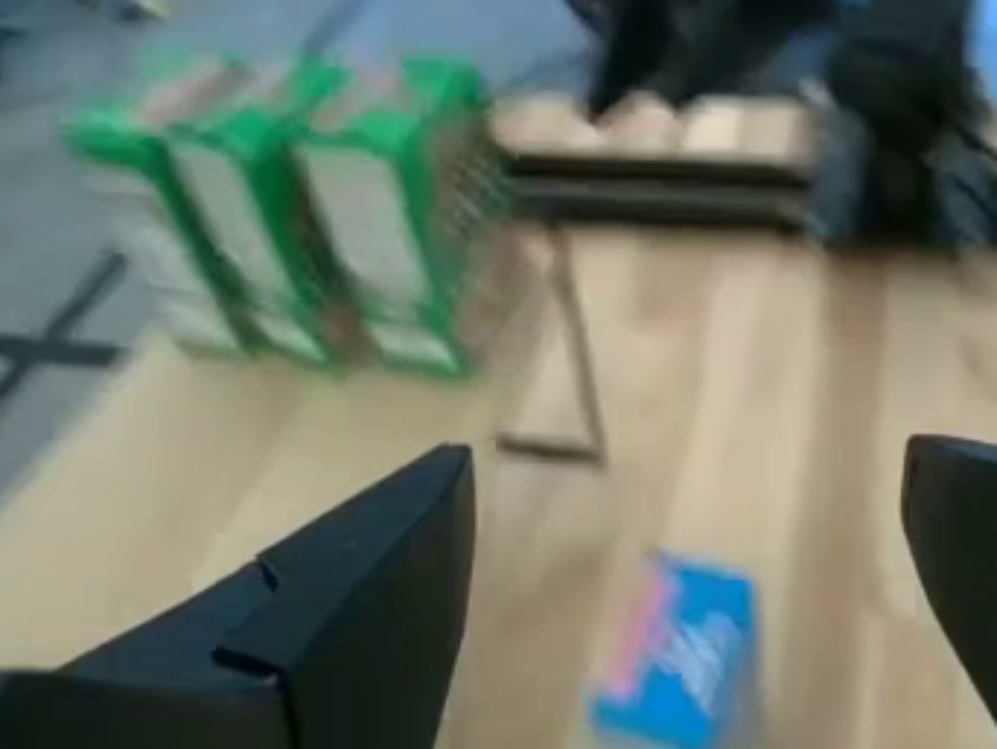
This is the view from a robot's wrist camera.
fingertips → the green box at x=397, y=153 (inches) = 10.0
